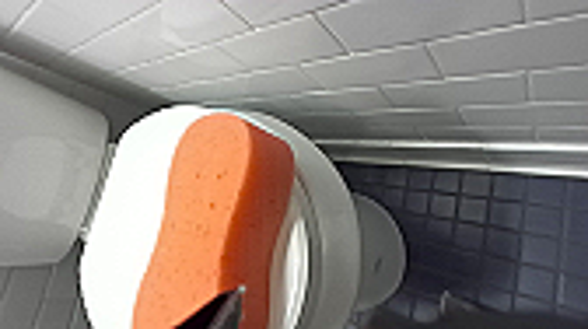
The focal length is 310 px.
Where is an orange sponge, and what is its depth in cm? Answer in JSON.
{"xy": [232, 173], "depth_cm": 25.0}
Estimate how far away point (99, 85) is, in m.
0.714
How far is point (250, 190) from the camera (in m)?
0.248
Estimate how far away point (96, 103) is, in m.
0.758
